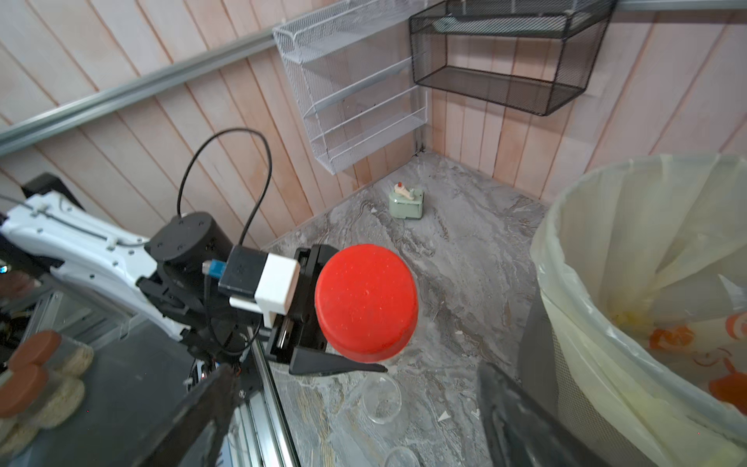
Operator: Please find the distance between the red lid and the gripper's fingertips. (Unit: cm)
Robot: 6.0 centimetres.
